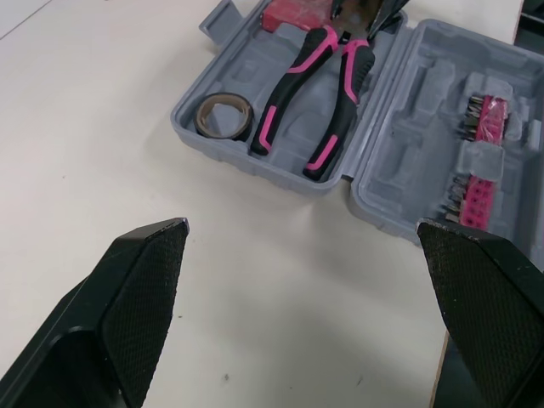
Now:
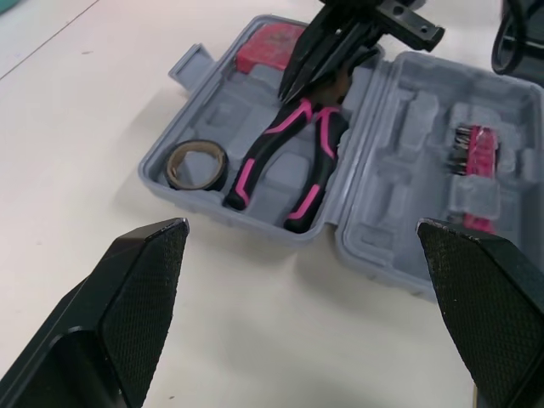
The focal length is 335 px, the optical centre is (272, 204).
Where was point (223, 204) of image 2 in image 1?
[248, 152]
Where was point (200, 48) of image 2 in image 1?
[229, 3]
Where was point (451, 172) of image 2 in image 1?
[461, 138]
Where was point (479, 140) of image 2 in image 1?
[490, 110]
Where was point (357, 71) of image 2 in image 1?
[380, 36]
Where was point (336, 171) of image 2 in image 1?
[354, 129]
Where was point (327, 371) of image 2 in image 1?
[336, 303]
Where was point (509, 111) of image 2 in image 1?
[522, 84]
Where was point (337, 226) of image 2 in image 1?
[353, 178]
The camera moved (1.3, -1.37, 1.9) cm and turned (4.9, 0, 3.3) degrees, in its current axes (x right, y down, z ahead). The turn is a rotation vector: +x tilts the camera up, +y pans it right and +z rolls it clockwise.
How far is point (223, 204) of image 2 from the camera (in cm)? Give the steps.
Match in image 1: (248, 152)
Lens distortion: small
With the camera's turn undone = (248, 152) rotated by (-4.9, 0, -3.3) degrees = (246, 182)
Parallax in x = 246 − 223 = 23 px
Pixels from centre = 246 − 272 = -26 px
Depth = (focal length × move right − pixels from centre × move ahead) ÷ parallax = (335 × 1.3 − (-26) × 1.9) ÷ 23 = (435.5 − (-49.4)) ÷ 23 = 484.9 ÷ 23 = 21.1 cm
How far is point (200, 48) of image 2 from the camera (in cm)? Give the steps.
Match in image 1: (229, 3)
Lens distortion: small
With the camera's turn undone = (229, 3) rotated by (-4.9, 0, -3.3) degrees = (221, 43)
Parallax in x = 221 − 200 = 21 px
Pixels from centre = 221 − 272 = -51 px
Depth = (focal length × move right − pixels from centre × move ahead) ÷ parallax = (335 × 1.3 − (-51) × 1.9) ÷ 21 = (435.5 − (-96.9)) ÷ 21 = 532.4 ÷ 21 = 25.4 cm
